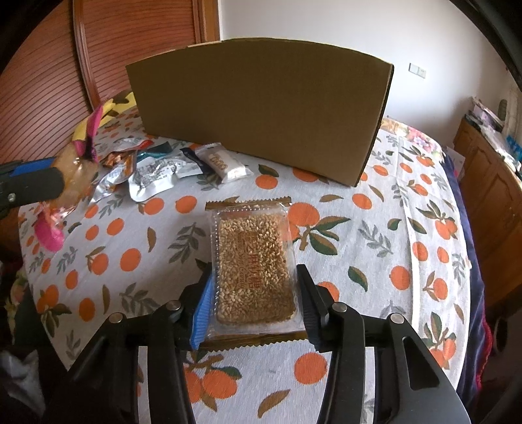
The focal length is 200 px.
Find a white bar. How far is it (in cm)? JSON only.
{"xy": [225, 165], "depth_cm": 17.9}
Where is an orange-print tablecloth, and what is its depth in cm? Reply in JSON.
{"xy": [375, 235], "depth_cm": 14.6}
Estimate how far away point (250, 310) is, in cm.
9.3
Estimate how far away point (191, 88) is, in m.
0.169
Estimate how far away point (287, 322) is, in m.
0.090
